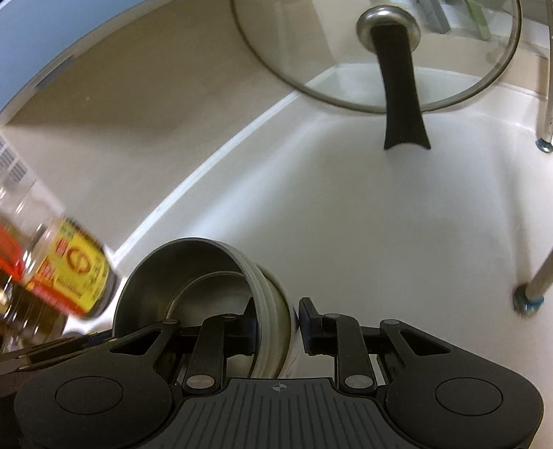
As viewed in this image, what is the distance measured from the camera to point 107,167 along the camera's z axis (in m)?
0.250

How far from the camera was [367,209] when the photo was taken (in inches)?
10.57

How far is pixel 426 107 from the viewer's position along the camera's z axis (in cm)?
32.9

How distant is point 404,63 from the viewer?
0.208 meters

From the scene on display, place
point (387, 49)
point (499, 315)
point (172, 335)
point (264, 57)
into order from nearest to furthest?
point (172, 335), point (499, 315), point (387, 49), point (264, 57)

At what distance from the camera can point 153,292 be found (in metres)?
0.164

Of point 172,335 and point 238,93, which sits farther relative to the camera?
point 238,93

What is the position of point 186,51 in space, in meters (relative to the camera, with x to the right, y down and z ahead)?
(-0.106, -0.208, 0.260)

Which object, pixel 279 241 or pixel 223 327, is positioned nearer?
pixel 223 327

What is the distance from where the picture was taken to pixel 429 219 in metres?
0.231

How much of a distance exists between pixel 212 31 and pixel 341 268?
0.317 metres

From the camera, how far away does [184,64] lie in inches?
10.46

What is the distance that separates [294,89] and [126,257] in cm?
34.5

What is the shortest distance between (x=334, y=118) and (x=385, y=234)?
9.72 inches

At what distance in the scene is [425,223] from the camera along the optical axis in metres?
0.230

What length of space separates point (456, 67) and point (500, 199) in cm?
22.1

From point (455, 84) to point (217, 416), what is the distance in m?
0.444

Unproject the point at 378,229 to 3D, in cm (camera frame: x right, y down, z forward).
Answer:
(9.9, 0.4, 24.8)

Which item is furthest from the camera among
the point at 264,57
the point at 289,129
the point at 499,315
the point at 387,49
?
the point at 289,129

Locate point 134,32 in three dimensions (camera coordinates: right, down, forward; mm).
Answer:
(-154, -212, 208)

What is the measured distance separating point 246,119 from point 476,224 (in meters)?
0.313

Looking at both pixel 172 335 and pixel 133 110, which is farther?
pixel 133 110

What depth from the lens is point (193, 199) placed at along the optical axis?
328mm
